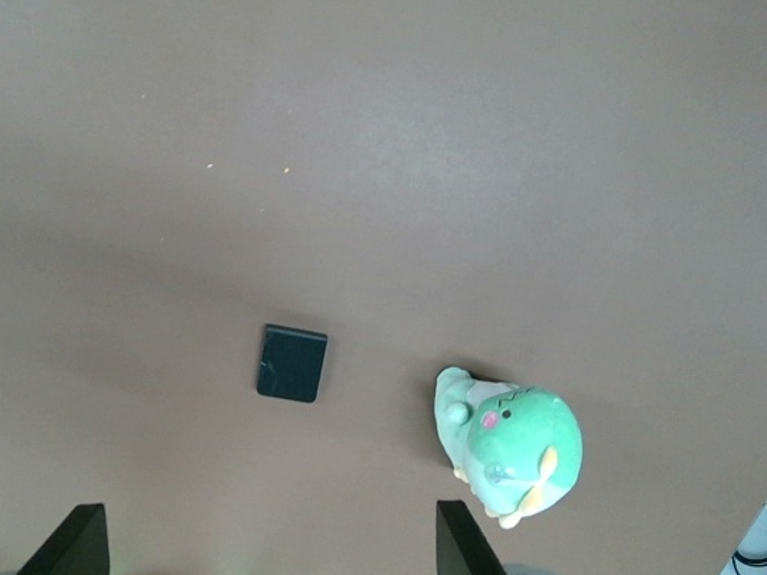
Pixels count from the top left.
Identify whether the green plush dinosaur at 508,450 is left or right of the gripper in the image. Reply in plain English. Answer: The lateral correction needed for the green plush dinosaur at 508,450 is to the right.
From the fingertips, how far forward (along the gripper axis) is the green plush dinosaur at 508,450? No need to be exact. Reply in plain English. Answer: Depth-wise, along the approach, the green plush dinosaur at 508,450 lies in front of the fingers by 13 inches.
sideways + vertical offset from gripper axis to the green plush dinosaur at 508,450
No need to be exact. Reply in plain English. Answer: In the gripper frame, pointing the fingers straight at the green plush dinosaur at 508,450 calls for a shift of 7 inches right and 4 inches down.
